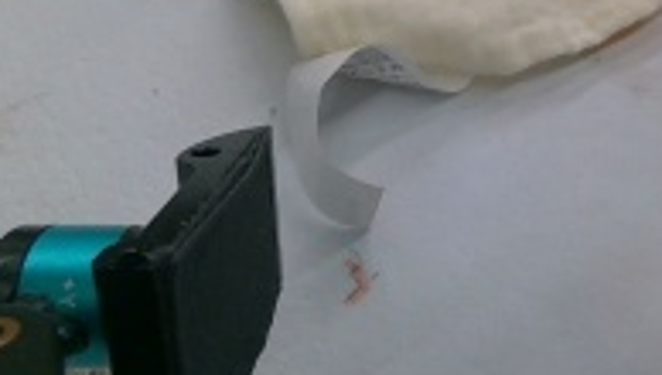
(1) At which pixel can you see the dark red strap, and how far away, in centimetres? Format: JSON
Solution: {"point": null, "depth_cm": null}
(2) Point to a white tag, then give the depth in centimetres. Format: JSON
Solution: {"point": [308, 138], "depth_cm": 18.4}
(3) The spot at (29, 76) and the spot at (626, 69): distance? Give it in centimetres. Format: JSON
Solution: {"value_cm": 16.3}
